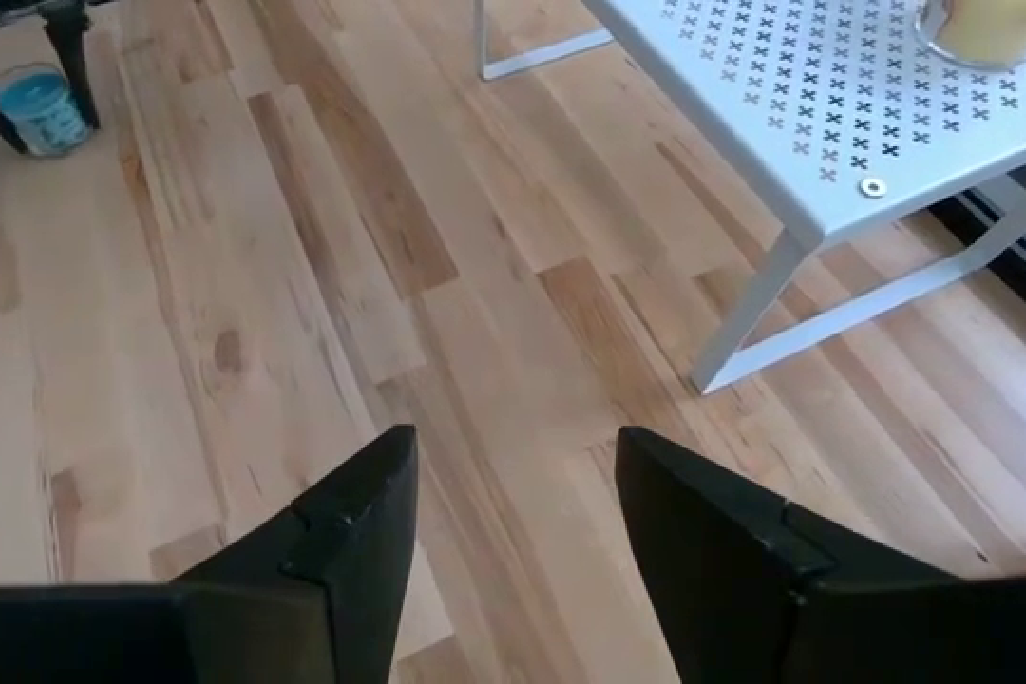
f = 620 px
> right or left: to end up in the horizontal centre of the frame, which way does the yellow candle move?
left
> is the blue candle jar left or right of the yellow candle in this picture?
left
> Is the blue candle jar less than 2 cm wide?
no
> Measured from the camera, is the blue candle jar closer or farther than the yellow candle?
farther
